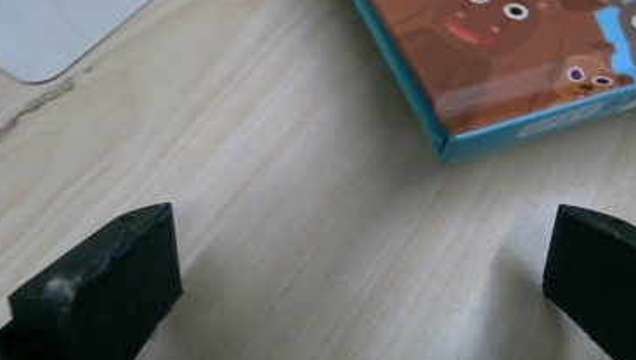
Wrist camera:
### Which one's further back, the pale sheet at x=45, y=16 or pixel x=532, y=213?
the pale sheet at x=45, y=16

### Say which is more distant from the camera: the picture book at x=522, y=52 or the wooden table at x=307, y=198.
the wooden table

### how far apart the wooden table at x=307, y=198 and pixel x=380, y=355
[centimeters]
4.6 cm

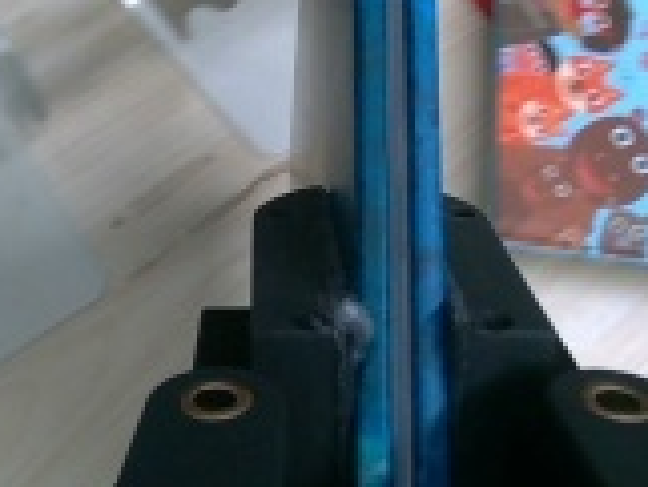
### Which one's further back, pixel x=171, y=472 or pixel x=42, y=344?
pixel x=42, y=344

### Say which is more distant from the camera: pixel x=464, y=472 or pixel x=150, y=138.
pixel x=150, y=138

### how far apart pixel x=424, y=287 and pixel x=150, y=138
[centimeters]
34.4 cm

